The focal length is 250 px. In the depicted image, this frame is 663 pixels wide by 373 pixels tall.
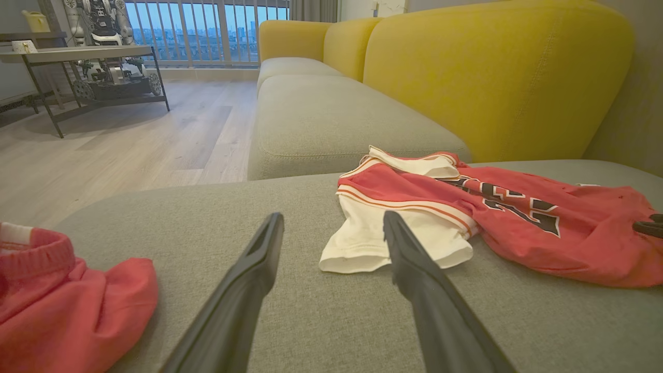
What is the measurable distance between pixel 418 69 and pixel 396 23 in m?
0.38

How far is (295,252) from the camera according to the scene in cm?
23.7

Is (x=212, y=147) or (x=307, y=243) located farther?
(x=212, y=147)

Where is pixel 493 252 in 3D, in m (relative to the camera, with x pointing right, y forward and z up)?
(0.157, 0.242, -0.053)

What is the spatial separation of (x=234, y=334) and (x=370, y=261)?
16.7cm

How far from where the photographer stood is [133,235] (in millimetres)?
259

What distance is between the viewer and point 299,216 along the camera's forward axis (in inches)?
11.29

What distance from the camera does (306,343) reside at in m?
0.17

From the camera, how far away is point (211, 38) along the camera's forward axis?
10.620 feet

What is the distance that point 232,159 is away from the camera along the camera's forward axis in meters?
1.27

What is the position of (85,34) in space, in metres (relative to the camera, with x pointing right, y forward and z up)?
(-1.988, 1.912, 1.322)

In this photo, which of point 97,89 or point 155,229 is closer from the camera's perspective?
point 155,229

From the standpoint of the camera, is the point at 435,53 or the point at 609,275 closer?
the point at 609,275

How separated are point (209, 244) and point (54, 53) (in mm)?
1873

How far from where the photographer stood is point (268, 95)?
3.213 feet

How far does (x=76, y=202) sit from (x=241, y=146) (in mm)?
744

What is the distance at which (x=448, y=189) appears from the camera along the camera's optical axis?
280 mm
